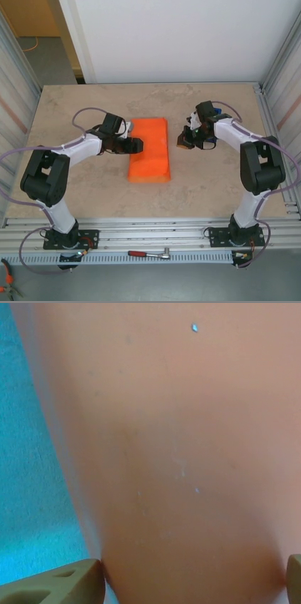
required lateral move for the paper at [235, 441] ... Right.
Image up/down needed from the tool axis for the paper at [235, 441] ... Up.
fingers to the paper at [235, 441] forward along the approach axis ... 20mm.
